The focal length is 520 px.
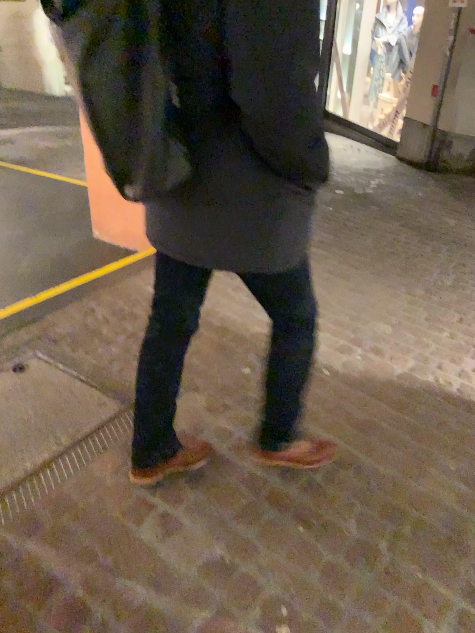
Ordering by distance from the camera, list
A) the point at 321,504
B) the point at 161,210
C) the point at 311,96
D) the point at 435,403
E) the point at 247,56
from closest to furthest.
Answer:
the point at 247,56
the point at 311,96
the point at 161,210
the point at 321,504
the point at 435,403

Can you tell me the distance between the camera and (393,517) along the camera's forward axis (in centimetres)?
161

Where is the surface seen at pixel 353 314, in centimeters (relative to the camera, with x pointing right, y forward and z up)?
(62, 279, -2)

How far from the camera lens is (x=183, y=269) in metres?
1.38

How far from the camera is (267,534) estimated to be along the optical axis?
1517 mm

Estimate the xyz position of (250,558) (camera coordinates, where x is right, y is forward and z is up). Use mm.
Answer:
(37, 1439, -685)

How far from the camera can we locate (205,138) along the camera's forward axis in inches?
41.7

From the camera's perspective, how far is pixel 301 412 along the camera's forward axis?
6.63 feet

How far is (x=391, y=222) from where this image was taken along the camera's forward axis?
14.0 ft

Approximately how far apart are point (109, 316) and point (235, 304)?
62 cm

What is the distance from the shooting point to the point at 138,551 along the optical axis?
1.43m

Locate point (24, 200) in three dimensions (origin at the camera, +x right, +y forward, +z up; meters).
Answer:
(-1.77, 4.37, 0.91)

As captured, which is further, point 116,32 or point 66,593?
point 66,593

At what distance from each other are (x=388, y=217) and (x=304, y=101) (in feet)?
12.0

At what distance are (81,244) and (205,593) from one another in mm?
2744

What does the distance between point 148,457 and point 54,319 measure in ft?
3.78

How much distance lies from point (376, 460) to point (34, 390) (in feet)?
4.26

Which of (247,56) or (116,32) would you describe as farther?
(116,32)

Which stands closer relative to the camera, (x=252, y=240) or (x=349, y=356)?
(x=252, y=240)

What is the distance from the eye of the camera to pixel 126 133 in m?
1.01

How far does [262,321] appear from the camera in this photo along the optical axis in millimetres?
2305

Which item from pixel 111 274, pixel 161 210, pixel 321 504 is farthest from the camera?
pixel 111 274

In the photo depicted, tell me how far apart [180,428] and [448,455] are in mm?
967
